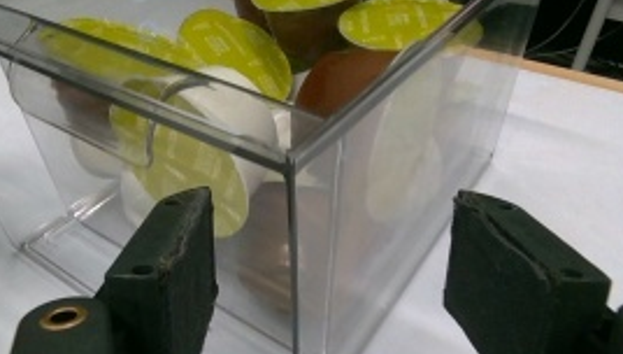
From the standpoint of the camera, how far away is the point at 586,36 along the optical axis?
5.314 ft

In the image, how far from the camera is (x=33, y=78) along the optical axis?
144 millimetres

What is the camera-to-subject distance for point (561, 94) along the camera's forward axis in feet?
1.112

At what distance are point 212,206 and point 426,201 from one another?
0.357ft

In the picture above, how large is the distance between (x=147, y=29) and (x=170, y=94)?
14.4 cm

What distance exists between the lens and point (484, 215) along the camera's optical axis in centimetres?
9.2

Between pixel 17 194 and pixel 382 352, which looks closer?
pixel 382 352

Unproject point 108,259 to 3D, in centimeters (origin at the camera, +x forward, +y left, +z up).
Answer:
(21.6, 8.9, -3.6)

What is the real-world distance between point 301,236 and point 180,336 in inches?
1.31

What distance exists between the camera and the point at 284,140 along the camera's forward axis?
9.3 cm

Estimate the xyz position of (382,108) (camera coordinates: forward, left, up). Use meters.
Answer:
(0.115, -0.016, 0.015)

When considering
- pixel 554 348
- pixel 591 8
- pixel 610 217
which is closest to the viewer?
pixel 554 348

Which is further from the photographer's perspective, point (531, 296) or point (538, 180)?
point (538, 180)

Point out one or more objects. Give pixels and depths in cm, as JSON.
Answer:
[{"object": "box", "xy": [301, 222], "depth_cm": 9.7}]

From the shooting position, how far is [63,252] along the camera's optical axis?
0.219 meters

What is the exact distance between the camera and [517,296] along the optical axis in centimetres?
7.9

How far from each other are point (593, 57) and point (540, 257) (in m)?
2.104

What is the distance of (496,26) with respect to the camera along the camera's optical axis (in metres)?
0.183
